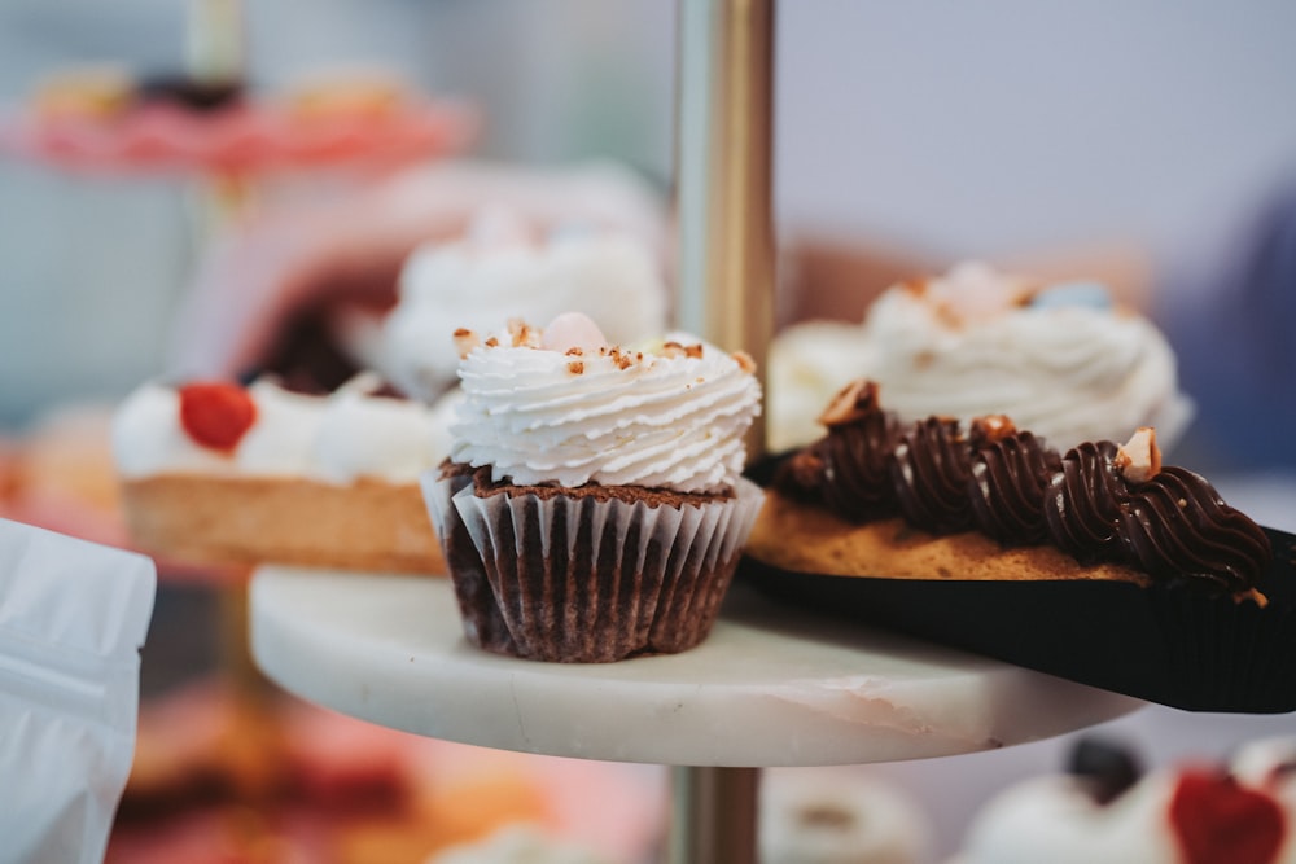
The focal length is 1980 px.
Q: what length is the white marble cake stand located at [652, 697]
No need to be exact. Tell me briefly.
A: I'd put the white marble cake stand located at [652, 697] at 18 cm.
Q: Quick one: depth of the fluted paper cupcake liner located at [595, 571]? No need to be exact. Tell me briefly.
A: The fluted paper cupcake liner located at [595, 571] sits about 43 cm away.
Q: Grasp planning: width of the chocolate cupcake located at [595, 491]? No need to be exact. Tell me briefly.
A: 7 cm or so.
